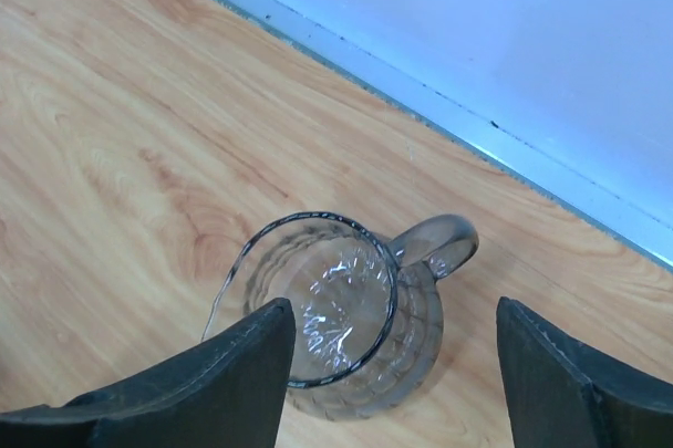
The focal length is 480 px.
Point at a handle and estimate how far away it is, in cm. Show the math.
Pixel: (437, 241)
Edges: (406, 266), (472, 225)
Size in the image = sqrt((472 - 406)^2 + (266 - 225)^2) = 78 px
True size ≈ 3.7 cm
Depth = focal length * true size / size in the image = 480 * 3.7 / 78 = 22.8 cm
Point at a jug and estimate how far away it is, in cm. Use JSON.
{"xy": [356, 279], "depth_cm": 25.9}
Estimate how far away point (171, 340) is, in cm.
30.4
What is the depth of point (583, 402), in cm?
7.8
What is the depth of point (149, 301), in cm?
31.3
